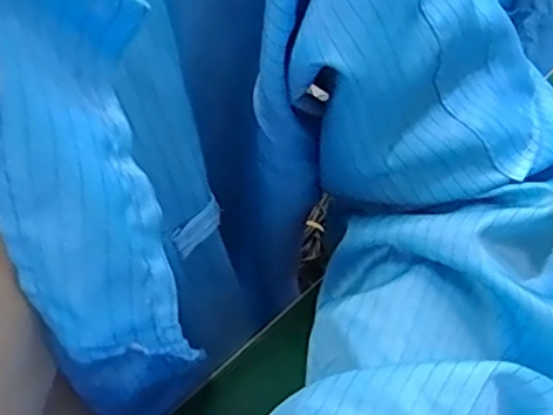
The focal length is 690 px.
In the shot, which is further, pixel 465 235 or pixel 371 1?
pixel 465 235

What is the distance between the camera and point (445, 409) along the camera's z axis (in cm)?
21.7

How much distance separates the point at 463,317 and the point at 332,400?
0.232 ft

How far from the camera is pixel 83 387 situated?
258 millimetres

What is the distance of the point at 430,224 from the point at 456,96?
0.052 m

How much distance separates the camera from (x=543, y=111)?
0.304m

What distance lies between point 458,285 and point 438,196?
3.6cm

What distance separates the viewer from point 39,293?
0.204 meters

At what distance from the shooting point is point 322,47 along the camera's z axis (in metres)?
0.214

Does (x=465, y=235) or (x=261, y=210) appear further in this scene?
(x=261, y=210)

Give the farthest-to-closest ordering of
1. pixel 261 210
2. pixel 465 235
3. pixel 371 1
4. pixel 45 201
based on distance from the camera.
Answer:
pixel 261 210, pixel 465 235, pixel 371 1, pixel 45 201

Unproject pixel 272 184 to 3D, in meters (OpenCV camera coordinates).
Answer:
(0.000, -0.009, 0.276)

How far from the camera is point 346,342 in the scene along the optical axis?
0.251 metres

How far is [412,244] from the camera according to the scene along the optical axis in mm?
265

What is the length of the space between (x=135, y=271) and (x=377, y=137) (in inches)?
3.73

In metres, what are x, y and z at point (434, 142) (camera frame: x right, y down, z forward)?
(0.060, -0.025, 0.256)

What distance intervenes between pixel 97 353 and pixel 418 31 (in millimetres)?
143

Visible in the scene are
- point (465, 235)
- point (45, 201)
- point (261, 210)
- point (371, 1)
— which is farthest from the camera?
point (261, 210)

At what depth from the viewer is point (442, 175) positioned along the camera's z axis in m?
0.266

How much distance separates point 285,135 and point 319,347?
83mm

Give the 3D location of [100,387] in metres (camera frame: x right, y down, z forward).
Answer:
(-0.059, 0.062, 0.261)

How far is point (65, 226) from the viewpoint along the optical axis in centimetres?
17.9
